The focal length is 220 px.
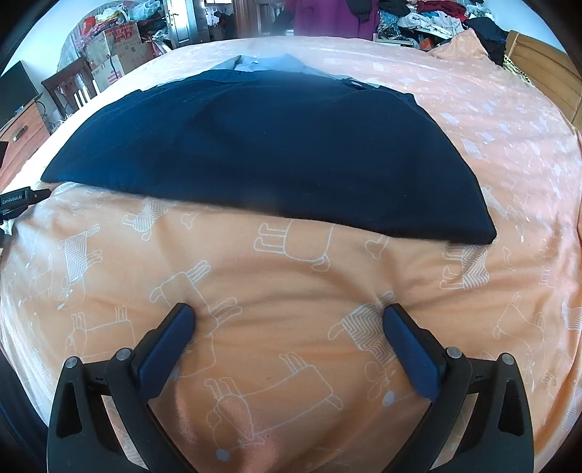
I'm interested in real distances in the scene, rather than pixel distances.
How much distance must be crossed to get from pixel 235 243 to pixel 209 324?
4.1 cm

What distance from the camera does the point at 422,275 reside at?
3.94 inches

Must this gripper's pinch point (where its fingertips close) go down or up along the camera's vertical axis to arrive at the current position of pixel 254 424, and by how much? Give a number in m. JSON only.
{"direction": "down", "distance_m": 0.038}

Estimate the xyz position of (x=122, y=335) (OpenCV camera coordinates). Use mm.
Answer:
(-85, 47, 84)

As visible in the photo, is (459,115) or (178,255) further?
(459,115)

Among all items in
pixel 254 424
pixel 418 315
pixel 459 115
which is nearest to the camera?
pixel 254 424

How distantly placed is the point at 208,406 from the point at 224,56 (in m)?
0.715

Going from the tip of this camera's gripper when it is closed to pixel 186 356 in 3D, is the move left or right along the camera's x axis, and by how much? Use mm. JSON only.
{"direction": "left", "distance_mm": 48}

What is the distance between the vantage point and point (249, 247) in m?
0.106

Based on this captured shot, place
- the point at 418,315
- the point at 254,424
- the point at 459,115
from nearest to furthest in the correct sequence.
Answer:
the point at 254,424
the point at 418,315
the point at 459,115

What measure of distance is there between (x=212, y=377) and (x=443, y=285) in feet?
0.399

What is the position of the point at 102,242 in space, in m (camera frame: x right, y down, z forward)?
(-0.125, -0.001, 0.112)

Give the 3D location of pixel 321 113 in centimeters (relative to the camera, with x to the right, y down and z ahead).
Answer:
(2.3, -9.5, 14.2)

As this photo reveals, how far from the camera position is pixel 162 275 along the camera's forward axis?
4.02 inches

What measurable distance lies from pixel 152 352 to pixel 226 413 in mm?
40

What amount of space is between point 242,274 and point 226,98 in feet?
0.508

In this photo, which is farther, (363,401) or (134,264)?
(134,264)

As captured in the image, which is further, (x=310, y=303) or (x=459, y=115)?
(x=459, y=115)

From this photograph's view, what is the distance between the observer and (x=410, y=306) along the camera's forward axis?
3.82 inches

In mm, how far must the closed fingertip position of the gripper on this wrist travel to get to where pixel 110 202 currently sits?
161

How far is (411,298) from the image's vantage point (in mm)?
98

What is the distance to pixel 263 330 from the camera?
9.1 cm

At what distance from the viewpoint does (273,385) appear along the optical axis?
79 millimetres

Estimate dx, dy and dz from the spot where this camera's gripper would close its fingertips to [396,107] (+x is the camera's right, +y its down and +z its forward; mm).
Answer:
(87, -149, 14)

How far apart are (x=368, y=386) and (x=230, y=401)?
0.058 meters

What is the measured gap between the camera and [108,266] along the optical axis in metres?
0.102

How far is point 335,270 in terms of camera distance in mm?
101
